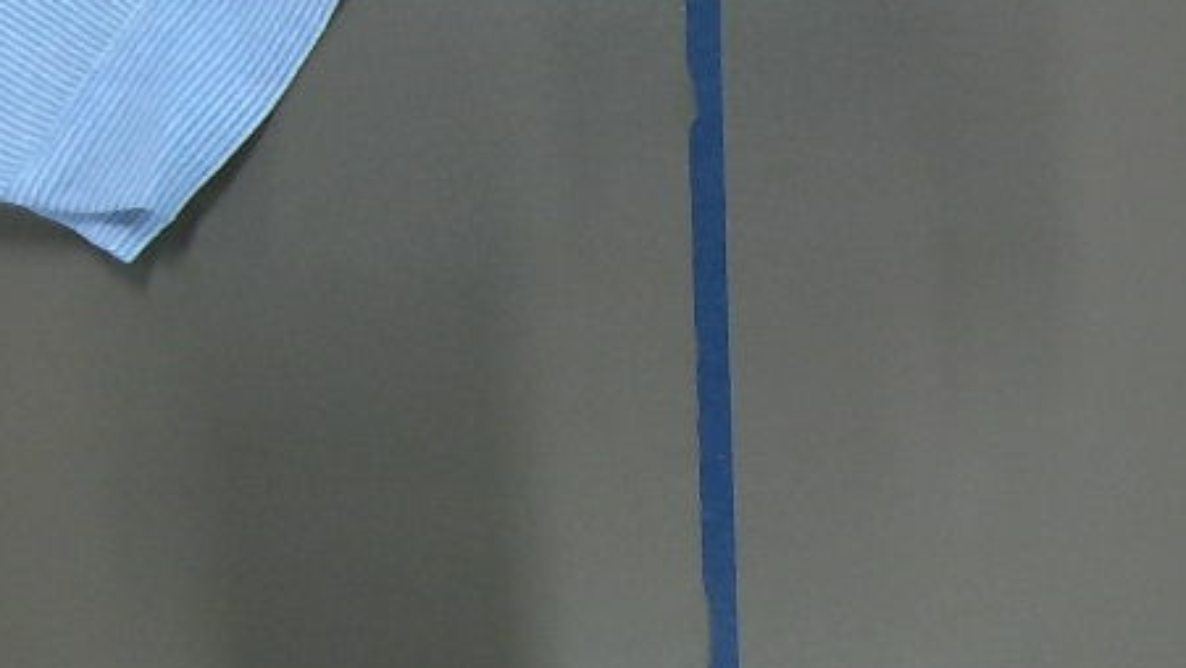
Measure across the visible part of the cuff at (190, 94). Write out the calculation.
Real size: about 4.4 cm
Opposite edges: (113, 43), (249, 133)
Size in pixels = sqrt((249 - 113)^2 + (133 - 43)^2) = 163 px
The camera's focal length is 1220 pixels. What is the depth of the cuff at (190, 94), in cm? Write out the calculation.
Depth = focal length * real size / size in pixels = 1220 * 4.4 / 163 = 32.9 cm
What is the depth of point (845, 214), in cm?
34.9
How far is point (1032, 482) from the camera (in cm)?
35.4
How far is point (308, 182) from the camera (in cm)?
34.6
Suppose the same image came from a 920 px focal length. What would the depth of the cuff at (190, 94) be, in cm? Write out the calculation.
Depth = focal length * real size / size in pixels = 920 * 4.4 / 163 = 24.8 cm
